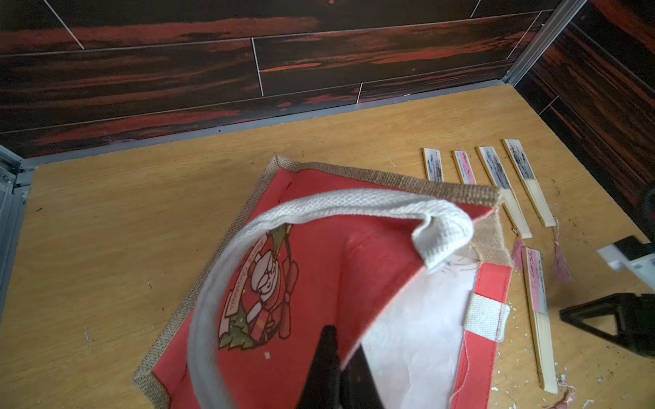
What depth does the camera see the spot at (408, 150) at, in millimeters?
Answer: 505 millimeters
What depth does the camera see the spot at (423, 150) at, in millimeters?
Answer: 505 millimeters
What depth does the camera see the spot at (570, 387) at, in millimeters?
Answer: 348 millimeters
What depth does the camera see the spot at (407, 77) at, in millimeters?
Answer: 550 millimeters
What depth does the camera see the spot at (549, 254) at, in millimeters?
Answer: 440 millimeters
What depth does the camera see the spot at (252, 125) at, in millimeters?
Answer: 491 millimeters
